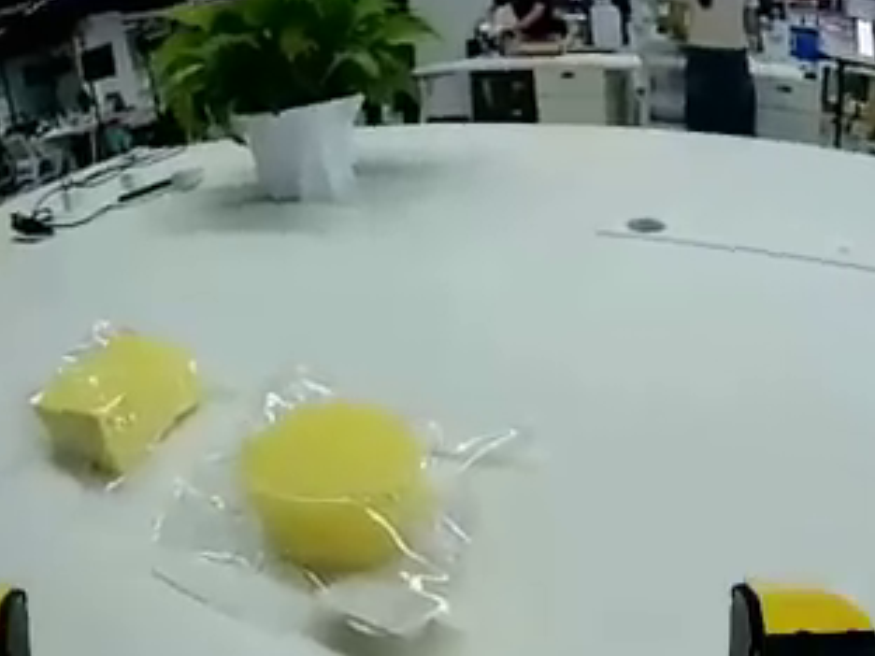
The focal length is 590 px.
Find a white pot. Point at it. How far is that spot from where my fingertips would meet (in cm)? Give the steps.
Where the fingertips would meet: pixel (429, 577), depth ≈ 12.8 cm
White pot: pixel (304, 149), depth ≈ 73.3 cm
Ahead = object depth − fingertip depth = 73.3 − 12.8 = 60.5 cm
Right of the fingertips ≈ -10.9 cm
Down from the fingertips ≈ -29.6 cm
Straight-line distance = √(ahead² + right² + down²) = √(60.5² + (-10.9)² + (-29.6)²) = 68.2 cm
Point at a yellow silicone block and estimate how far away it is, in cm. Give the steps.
Pixel: (335, 472)
Opposite edges: (262, 521), (420, 448)
Span in pixels = √((420 − 262)² + (521 − 448)²) = 174 px
Real span ≈ 7.2 cm
Depth = focal length × real span / span in pixels = 590 × 7.2 / 174 = 24.4 cm
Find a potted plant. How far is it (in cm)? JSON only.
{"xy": [315, 60], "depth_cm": 67.2}
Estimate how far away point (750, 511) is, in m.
0.223
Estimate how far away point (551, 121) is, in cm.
298.2
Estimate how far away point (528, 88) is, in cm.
318.4
